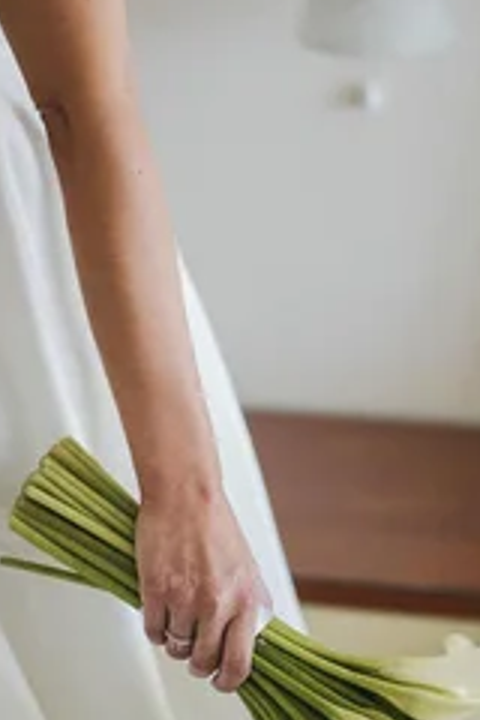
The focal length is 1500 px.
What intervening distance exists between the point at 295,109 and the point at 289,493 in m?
0.44

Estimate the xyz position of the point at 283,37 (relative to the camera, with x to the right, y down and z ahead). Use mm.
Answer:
(47, -358, 1761)

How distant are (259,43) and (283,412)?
457 millimetres

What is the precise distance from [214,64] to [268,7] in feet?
0.28

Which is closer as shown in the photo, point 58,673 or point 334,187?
point 58,673

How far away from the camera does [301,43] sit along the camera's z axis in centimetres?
166

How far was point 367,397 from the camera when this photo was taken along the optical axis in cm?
192

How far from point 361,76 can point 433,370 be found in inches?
14.5

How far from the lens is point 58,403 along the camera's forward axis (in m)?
1.03

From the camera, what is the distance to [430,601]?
156 centimetres

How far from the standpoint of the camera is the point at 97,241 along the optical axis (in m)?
0.90

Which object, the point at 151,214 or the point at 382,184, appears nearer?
the point at 151,214

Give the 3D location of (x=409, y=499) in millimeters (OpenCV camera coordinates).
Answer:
(194, 160, 1734)

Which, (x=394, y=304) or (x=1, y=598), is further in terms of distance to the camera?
(x=394, y=304)

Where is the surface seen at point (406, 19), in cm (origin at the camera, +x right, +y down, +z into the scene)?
(16, -34, 159)

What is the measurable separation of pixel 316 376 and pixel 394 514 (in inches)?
10.9

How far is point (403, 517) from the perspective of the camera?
5.56 feet

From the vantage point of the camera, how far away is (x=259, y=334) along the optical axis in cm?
190

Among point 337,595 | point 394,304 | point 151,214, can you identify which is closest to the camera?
point 151,214

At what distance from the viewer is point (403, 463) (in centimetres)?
181

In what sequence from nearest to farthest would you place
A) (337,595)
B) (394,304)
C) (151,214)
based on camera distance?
(151,214) → (337,595) → (394,304)

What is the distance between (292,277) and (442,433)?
10.6 inches

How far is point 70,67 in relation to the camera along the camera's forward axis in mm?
870
